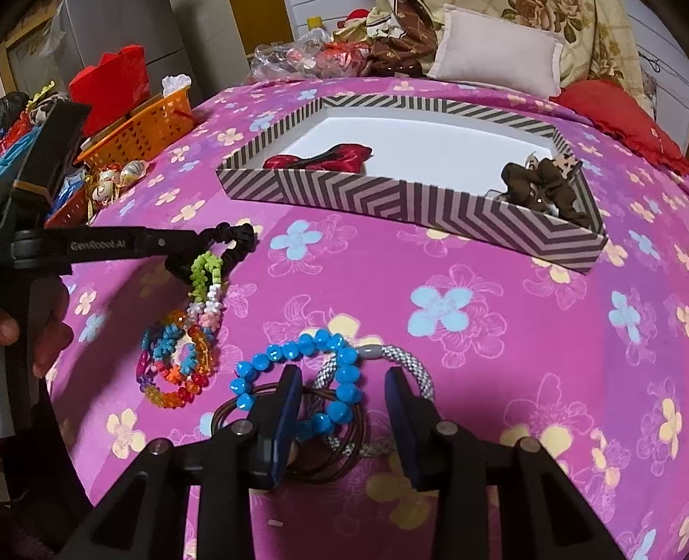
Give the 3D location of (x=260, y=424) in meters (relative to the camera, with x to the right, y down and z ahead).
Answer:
(-0.025, 0.043, 0.074)

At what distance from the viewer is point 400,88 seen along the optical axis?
1.511 feet

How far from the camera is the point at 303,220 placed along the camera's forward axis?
221mm

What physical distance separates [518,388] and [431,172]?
0.199 meters

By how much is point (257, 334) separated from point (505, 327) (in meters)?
0.143

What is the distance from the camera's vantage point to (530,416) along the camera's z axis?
4.10 inches

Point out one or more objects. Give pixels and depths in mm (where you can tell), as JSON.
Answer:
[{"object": "black scrunchie", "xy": [235, 239], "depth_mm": 212}, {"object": "striped box", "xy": [353, 192], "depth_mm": 197}, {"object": "grey-white rope bracelet", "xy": [418, 378]}, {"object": "green bead bracelet", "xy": [205, 271]}, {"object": "blue bead bracelet", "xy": [302, 350]}, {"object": "brown-leopard scrunchie", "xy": [543, 179], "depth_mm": 168}]

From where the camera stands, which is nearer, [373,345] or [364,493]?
[364,493]

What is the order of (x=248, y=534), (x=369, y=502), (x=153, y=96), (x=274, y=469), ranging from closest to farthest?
(x=248, y=534), (x=274, y=469), (x=369, y=502), (x=153, y=96)

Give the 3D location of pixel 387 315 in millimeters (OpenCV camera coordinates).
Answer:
(24, 20, 155)

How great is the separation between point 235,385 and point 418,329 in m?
0.100

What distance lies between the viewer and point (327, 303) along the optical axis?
166mm

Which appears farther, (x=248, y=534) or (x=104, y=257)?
(x=104, y=257)

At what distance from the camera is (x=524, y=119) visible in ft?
0.839

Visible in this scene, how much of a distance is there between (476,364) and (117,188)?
0.613 metres

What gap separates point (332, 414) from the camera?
4.29 inches

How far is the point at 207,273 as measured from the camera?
18.7 centimetres

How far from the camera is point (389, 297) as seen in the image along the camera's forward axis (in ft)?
0.532
